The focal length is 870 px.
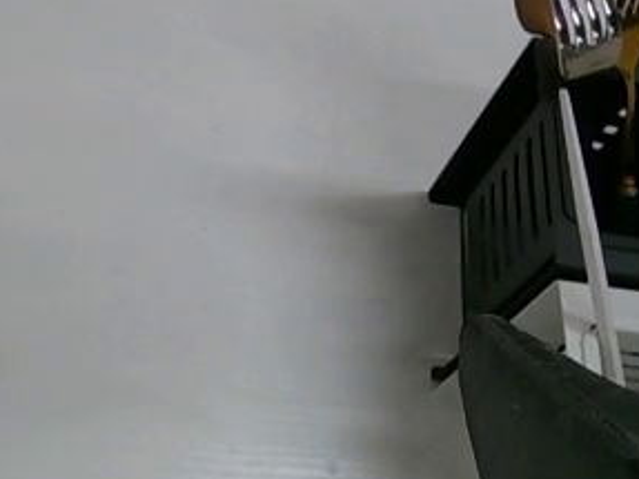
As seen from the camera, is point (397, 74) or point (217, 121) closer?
point (217, 121)

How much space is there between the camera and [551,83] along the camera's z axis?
0.35m

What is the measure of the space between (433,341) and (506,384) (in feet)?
1.03

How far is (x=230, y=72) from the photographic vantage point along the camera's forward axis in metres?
0.48

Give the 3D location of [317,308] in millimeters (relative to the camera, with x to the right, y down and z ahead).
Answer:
(-2, 34, 429)

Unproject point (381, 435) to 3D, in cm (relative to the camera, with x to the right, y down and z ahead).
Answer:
(2.8, 9.1, 40.7)

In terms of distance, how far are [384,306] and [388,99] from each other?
12.9cm

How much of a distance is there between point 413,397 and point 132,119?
0.662ft

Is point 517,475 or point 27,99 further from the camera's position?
point 27,99

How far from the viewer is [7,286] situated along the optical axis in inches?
15.60

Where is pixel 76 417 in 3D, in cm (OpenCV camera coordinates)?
(-10.7, 7.8, 37.6)

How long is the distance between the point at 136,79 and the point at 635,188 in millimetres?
256

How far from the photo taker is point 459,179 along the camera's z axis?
17.75 inches

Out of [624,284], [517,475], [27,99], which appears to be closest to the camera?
[517,475]

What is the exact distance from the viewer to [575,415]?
3.90 inches

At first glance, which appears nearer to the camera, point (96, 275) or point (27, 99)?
point (96, 275)

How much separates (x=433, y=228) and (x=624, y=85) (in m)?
0.14

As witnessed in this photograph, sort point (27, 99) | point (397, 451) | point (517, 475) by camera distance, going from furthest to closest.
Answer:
point (27, 99) → point (397, 451) → point (517, 475)

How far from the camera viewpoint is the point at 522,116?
0.39 meters

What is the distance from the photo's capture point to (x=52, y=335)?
1.282 feet

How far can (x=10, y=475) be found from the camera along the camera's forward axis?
0.36 m

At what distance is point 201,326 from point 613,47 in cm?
21.4

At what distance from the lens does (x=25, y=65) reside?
1.489ft
